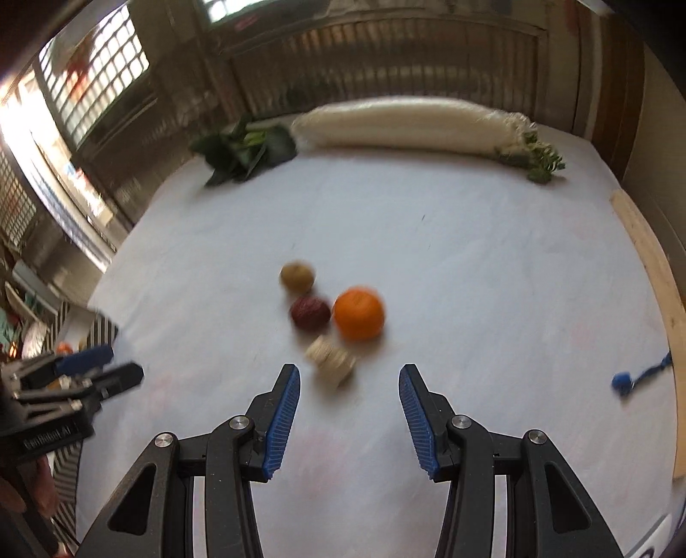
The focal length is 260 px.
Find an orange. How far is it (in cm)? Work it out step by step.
Position in the image: (358, 308)
Endpoints: (354, 286), (362, 339)
Apparent size = √((362 - 354)² + (339 - 286)²) = 54 px
Real size ≈ 3.2 cm
Depth = focal length · real size / apparent size = 260 · 3.2 / 54 = 15.4 cm
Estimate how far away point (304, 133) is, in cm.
30.5
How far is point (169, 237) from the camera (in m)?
0.297
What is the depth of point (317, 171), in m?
0.287
